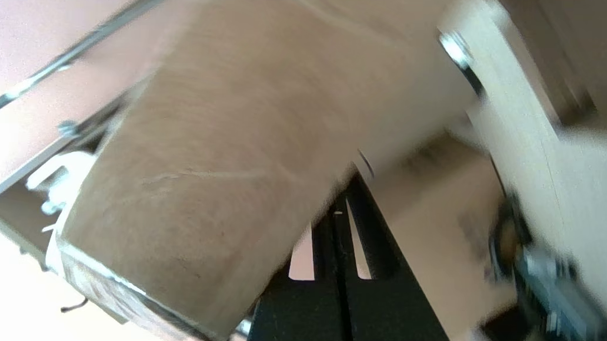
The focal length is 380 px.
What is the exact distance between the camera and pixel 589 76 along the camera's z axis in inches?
16.50

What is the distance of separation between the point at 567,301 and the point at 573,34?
24.61 inches

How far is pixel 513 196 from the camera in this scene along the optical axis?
90.6 centimetres

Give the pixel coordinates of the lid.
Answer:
(220, 139)

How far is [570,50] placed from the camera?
1.355 ft

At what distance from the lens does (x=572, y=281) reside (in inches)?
32.41

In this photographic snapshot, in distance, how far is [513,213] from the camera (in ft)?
3.069

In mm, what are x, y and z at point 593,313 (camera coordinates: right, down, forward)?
(586, 290, 772)

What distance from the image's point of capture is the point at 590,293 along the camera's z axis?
81.6 cm

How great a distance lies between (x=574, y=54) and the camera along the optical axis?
41.4 cm

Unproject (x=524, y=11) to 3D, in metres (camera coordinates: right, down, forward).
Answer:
(0.232, -0.168, 0.404)

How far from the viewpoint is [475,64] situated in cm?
70.6

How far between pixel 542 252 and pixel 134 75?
40.95 inches
